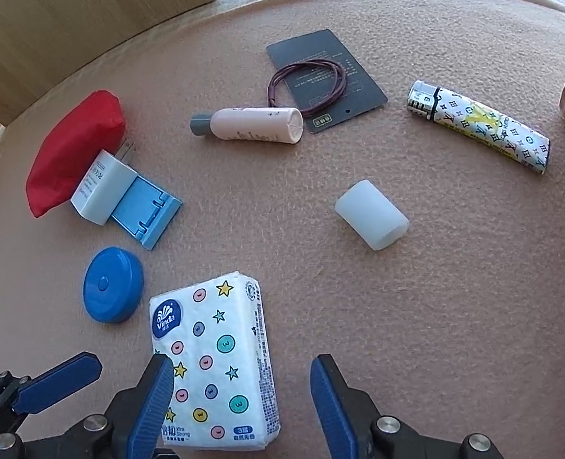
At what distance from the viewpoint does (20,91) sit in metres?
0.39

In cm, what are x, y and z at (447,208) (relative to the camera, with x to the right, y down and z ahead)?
(7.7, -1.2, 13.8)

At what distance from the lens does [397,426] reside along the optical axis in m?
0.07

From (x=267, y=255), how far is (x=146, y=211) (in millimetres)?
91

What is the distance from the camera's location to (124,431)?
64 millimetres

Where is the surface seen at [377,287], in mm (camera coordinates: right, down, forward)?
(42, 24, 137)

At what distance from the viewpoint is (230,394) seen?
12.1cm

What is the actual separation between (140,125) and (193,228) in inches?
4.90

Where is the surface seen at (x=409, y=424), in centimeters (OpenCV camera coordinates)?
(5.7, 7.8, 11.0)

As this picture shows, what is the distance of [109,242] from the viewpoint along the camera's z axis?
20.7cm

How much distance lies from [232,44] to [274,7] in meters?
0.06

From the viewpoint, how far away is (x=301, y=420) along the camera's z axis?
0.12 metres

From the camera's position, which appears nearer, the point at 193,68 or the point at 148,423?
the point at 148,423

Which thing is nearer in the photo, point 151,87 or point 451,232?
point 451,232

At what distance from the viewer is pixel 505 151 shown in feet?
0.43

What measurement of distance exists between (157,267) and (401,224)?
13.7cm

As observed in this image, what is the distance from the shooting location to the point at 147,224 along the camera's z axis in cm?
19.2

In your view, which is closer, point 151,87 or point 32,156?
point 151,87

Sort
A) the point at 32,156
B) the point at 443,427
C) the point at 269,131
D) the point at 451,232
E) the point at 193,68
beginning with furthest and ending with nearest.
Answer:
the point at 32,156 > the point at 193,68 > the point at 269,131 > the point at 451,232 > the point at 443,427

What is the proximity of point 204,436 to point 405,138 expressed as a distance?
0.17m

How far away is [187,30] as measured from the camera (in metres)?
0.28

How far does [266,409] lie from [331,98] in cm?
16.5

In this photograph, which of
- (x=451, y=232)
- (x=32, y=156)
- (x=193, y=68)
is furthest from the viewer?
(x=32, y=156)
